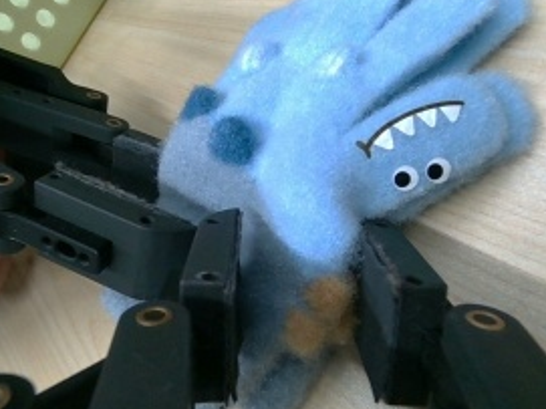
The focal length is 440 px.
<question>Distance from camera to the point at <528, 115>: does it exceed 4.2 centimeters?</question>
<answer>yes</answer>
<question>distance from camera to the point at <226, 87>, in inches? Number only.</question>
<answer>4.9</answer>
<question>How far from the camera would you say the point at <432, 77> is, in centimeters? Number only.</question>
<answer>11.0</answer>
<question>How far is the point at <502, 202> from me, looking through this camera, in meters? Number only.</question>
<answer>0.100</answer>
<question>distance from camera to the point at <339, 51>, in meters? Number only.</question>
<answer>0.112</answer>
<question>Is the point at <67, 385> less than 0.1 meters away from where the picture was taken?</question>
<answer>yes</answer>
